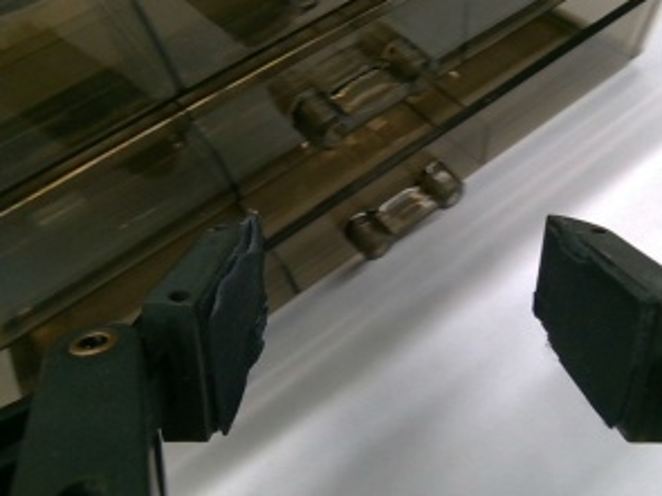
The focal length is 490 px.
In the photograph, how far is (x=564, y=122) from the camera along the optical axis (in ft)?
0.536

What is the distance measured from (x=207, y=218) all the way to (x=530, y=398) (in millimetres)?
91

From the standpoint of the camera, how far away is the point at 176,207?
11.2 cm

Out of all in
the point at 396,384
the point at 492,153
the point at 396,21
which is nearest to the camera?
the point at 396,21

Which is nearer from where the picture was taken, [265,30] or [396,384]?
[265,30]

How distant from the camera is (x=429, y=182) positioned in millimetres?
136

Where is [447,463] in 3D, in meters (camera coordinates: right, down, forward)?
(0.029, 0.053, 0.118)

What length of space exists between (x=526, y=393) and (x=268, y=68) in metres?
0.100

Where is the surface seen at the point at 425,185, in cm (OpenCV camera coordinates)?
(2.7, -1.8, 13.6)

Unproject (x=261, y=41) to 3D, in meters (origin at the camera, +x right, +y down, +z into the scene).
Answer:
(-0.013, -0.040, 0.095)

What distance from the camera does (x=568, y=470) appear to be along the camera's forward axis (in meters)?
0.113

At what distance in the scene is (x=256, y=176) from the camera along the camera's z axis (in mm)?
119

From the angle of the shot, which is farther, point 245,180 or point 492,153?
point 492,153

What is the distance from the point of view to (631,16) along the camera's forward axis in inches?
6.25

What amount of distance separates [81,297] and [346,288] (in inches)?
2.71

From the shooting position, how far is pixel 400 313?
0.140 meters

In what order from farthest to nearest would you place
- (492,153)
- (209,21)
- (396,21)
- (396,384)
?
(492,153)
(396,384)
(396,21)
(209,21)

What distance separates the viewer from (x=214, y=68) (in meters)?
0.094

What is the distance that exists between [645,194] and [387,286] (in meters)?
0.086

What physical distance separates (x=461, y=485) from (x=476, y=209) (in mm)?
80

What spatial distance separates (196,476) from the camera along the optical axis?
127mm

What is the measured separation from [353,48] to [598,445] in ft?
0.363

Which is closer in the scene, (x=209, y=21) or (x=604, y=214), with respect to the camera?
(x=209, y=21)
